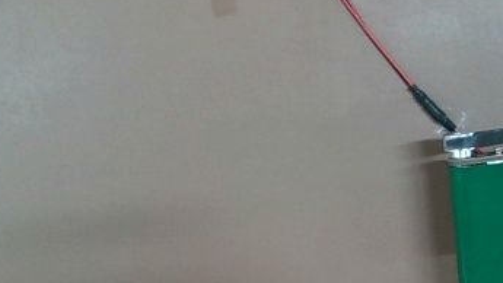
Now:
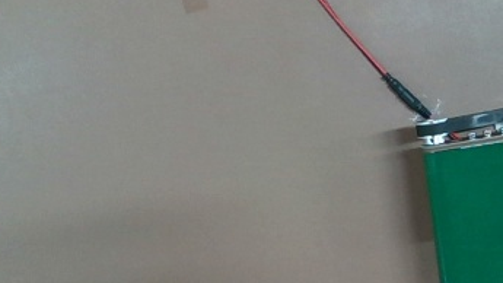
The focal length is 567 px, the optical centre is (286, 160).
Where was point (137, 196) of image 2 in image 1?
[157, 198]
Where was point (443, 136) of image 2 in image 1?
[470, 150]
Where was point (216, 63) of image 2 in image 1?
[243, 68]
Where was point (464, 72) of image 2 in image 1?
[490, 86]
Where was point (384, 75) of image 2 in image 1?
[410, 86]
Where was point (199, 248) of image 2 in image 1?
[217, 253]
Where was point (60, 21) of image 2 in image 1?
[88, 19]
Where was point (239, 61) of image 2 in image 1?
[266, 67]
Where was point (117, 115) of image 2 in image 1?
[141, 116]
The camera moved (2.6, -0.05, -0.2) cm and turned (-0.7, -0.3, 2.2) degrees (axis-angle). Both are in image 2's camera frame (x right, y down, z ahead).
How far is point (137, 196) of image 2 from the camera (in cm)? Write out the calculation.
Same point in image 1: (157, 198)
Lens distortion: small
With the camera's turn undone = (157, 198) rotated by (0.7, 0.3, -2.2) degrees = (162, 196)
Shift in x = 162 - 137 = 25 px
Pixels from centre = 162 - 286 = -124 px
Depth = (focal length × move right - pixels from centre × move ahead) / shift = (567 × 2.6 - (-124) × (-0.2)) / 25 = (1474.2 - 24.8) / 25 = 1449.4 / 25 = 58.0 cm
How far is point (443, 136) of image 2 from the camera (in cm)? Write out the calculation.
Same point in image 1: (470, 150)
Lens distortion: small
With the camera's turn undone = (470, 150) rotated by (0.7, 0.3, -2.2) degrees = (473, 136)
Shift in x = 473 - 443 = 30 px
Pixels from centre = 473 - 286 = 187 px
Depth = (focal length × move right - pixels from centre × move ahead) / shift = (567 × 2.6 - 187 × (-0.2)) / 30 = (1474.2 - (-37.4)) / 30 = 1511.6 / 30 = 50.4 cm
